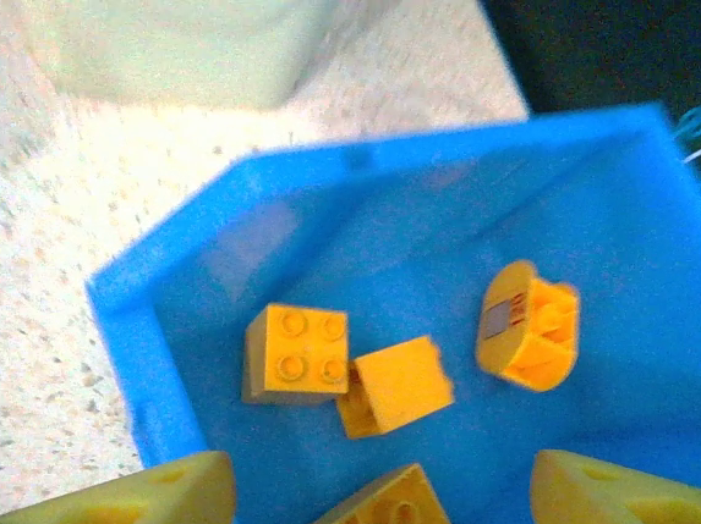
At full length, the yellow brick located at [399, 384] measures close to 4.9cm.
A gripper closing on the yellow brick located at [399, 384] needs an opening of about 3.1cm.
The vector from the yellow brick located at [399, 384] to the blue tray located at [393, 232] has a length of 6.2cm.
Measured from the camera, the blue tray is 19.2cm away.
